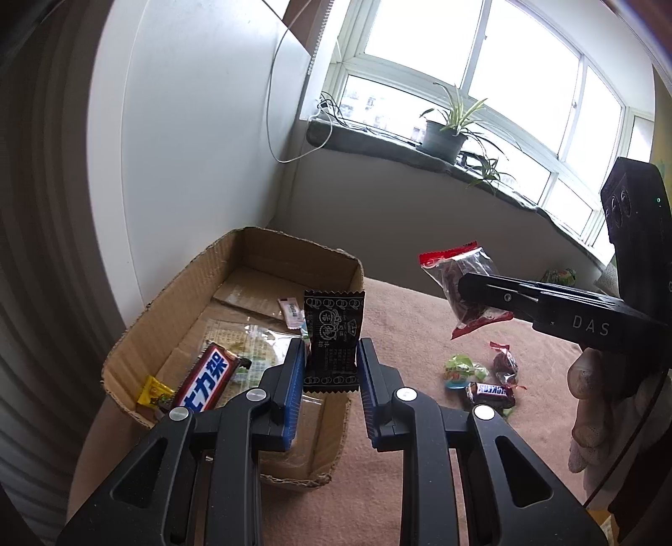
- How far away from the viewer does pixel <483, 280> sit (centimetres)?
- 14.0 centimetres.
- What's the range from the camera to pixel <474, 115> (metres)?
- 1.128 metres.
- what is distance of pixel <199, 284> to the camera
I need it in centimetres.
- 25.3 centimetres.
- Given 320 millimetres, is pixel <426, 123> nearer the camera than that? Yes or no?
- No.
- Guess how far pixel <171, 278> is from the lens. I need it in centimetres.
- 27.7 centimetres.
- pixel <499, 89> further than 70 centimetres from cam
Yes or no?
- Yes.
